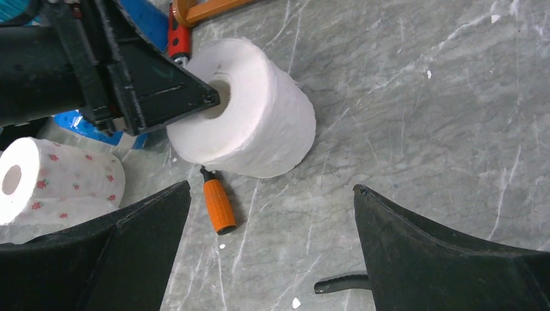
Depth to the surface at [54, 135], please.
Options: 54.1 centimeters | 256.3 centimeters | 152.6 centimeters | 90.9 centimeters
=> 54.1 centimeters
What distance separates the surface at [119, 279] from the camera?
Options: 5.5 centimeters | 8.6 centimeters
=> 8.6 centimeters
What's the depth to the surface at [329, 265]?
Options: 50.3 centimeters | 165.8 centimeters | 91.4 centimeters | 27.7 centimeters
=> 27.7 centimeters
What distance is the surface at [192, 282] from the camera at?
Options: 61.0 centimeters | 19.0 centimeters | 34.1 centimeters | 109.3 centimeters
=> 34.1 centimeters
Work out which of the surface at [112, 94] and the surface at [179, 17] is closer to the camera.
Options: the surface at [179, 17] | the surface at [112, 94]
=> the surface at [112, 94]
